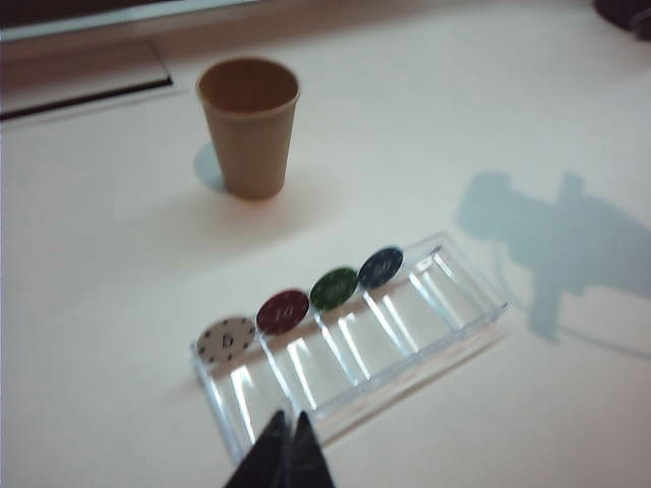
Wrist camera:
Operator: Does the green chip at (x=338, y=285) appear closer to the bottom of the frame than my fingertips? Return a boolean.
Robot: false
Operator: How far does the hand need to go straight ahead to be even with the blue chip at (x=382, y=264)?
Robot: 22.1 cm
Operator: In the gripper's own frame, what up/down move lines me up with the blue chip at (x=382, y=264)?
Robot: 9.5 cm down
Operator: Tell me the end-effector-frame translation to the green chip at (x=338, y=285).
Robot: 1.0 cm to the right, 10.0 cm down and 20.1 cm forward
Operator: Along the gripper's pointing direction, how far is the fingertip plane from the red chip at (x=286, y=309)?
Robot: 18.2 cm
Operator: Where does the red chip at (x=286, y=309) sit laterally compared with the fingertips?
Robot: 2.4 cm to the left
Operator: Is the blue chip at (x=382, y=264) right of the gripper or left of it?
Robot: right
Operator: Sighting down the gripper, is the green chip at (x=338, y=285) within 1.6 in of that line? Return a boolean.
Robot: false
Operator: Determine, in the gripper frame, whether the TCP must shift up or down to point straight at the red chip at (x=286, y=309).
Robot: down
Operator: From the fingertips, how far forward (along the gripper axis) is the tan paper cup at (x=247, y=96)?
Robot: 32.2 cm
